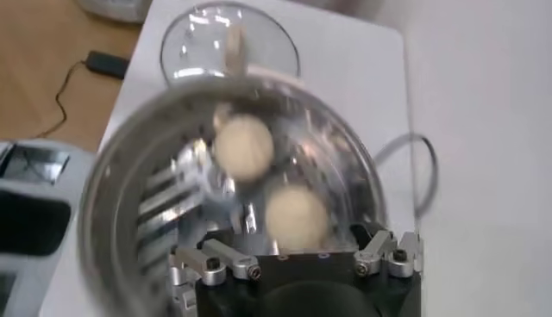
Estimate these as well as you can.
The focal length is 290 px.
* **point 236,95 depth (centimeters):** 33
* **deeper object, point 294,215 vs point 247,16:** point 247,16
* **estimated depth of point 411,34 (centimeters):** 65
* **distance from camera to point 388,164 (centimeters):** 58
